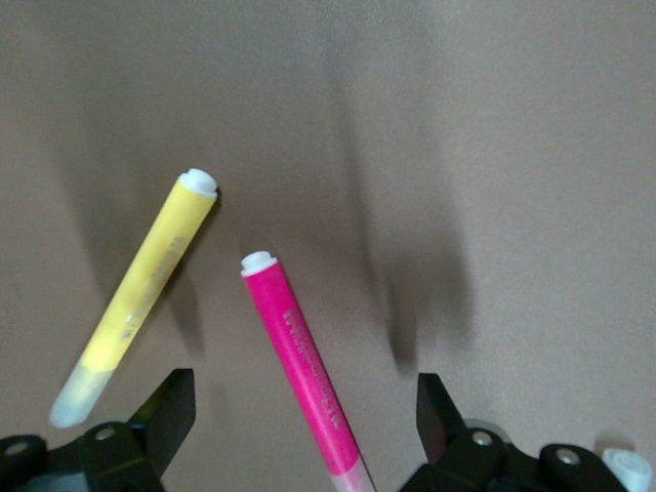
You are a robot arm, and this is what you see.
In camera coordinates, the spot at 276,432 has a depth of 6.8 in.
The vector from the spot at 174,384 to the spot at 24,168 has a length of 4.4 in.
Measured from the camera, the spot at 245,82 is 5.7 in away.
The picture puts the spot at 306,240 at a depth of 6.1 in.
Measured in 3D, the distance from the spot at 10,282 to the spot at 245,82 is 5.4 in.
